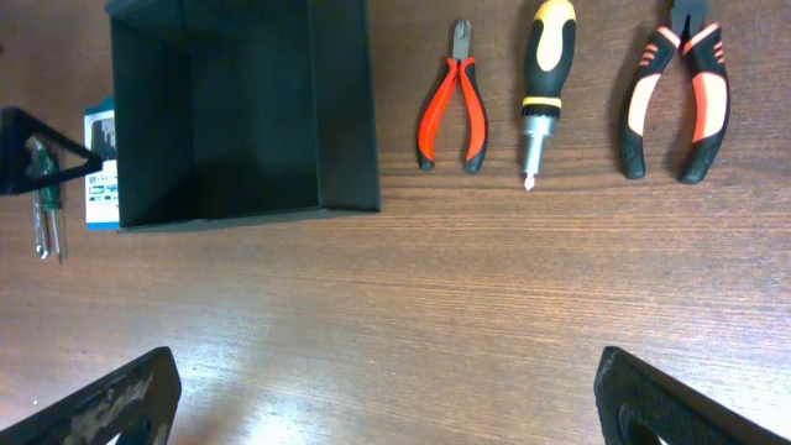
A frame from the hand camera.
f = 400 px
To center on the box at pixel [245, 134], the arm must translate left.
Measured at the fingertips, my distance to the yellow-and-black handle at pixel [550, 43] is 0.234 m.
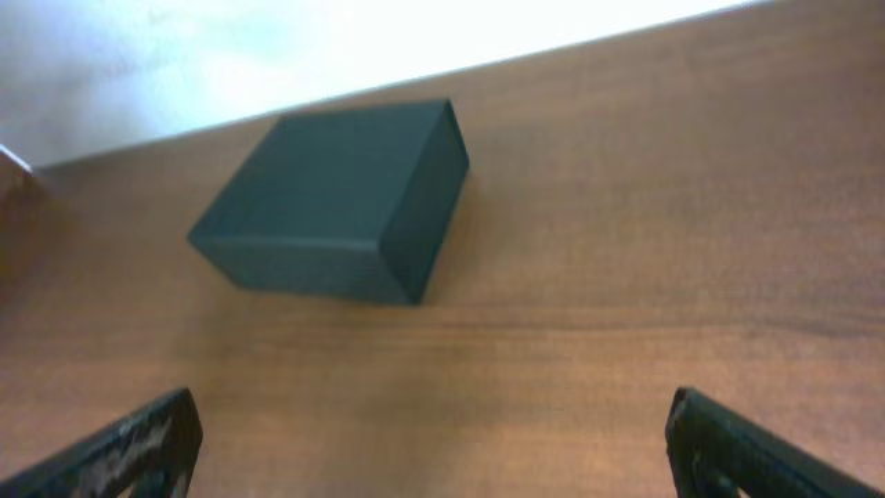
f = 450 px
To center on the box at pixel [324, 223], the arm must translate left.
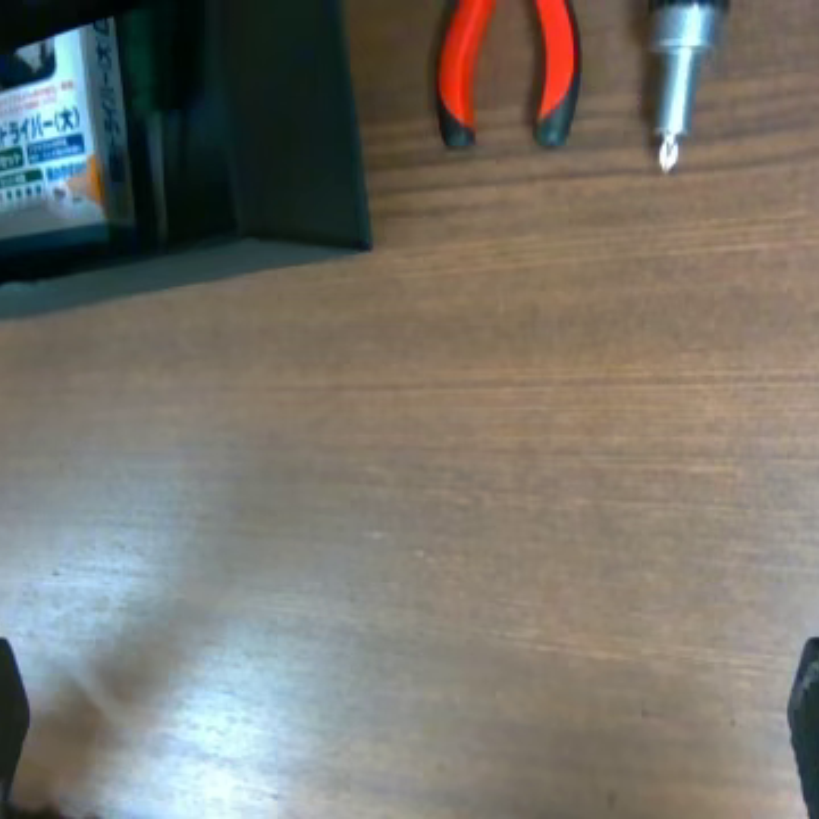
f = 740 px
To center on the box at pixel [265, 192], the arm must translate left.
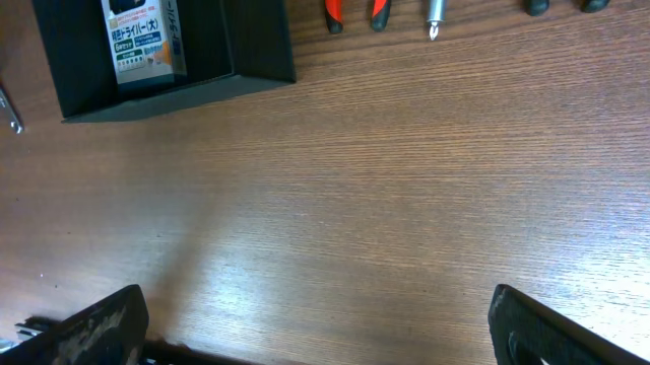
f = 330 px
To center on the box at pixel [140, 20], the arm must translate left.
